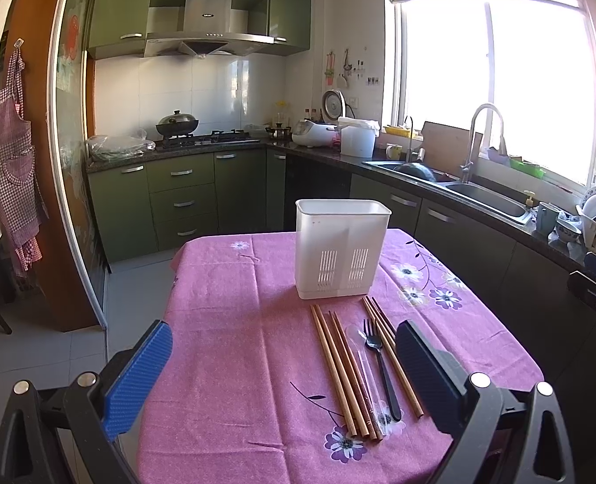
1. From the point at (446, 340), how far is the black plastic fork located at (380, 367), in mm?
The distance is about 136 mm.
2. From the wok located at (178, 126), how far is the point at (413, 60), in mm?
The distance is about 1696 mm.
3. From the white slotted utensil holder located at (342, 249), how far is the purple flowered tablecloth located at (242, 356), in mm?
The distance is about 217 mm.
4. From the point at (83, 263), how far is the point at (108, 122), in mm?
The distance is about 1293 mm.
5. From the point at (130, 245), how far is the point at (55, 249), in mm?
The distance is about 757 mm.
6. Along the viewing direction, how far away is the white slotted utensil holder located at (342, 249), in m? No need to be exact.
Approximately 0.41 m.
